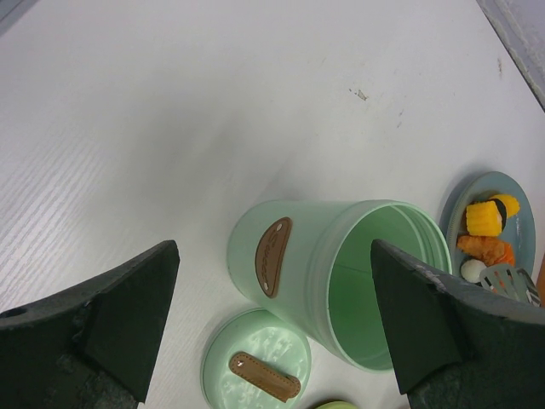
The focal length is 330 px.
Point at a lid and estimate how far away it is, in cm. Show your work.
Location: (256, 364)
Edge pixels: (204, 359), (310, 359)
Span in pixels = 310 - 204 = 106 px
Actual span ≈ 10.3 cm
Depth = focal length · actual span / span in pixels = 330 · 10.3 / 106 = 32.1 cm
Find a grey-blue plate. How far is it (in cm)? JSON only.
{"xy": [519, 233], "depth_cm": 51.8}
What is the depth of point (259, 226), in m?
0.259
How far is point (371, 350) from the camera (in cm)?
21.7
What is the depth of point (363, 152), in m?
0.384
